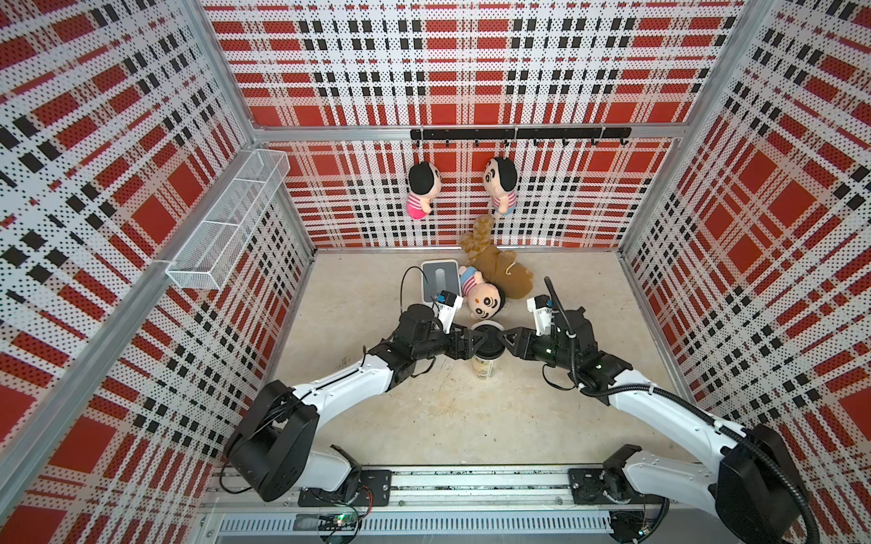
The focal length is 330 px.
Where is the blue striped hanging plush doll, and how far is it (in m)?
(500, 176), 0.933 m
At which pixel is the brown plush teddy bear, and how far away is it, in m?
(498, 266), 1.034 m
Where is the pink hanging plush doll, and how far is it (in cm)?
(423, 180), 95.9 cm
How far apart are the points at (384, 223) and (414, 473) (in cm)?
80.6
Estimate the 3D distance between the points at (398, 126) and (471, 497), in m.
0.949
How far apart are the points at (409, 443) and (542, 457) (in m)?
0.325
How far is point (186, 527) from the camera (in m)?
0.699
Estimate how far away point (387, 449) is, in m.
0.810
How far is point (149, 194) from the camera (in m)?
0.623
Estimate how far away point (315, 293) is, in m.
1.135
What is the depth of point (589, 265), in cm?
120.8
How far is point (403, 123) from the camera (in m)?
0.914
